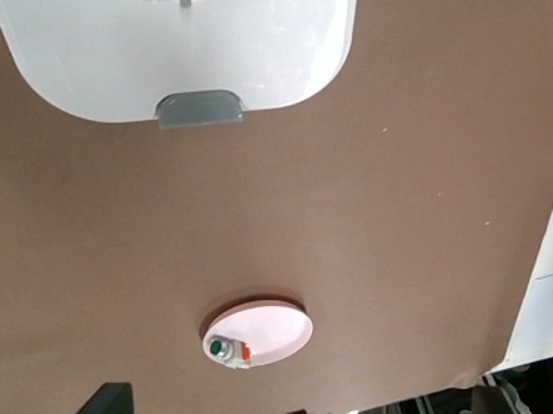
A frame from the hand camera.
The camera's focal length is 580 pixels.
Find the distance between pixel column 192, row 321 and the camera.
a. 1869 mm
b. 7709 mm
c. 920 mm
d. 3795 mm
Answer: c
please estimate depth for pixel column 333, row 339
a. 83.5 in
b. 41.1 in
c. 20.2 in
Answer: b
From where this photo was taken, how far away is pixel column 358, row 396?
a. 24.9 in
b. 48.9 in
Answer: b
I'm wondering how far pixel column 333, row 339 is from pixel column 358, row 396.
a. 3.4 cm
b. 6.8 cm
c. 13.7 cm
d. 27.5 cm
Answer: d
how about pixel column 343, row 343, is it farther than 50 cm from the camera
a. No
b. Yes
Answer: b
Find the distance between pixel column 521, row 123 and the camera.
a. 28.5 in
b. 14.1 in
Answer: a
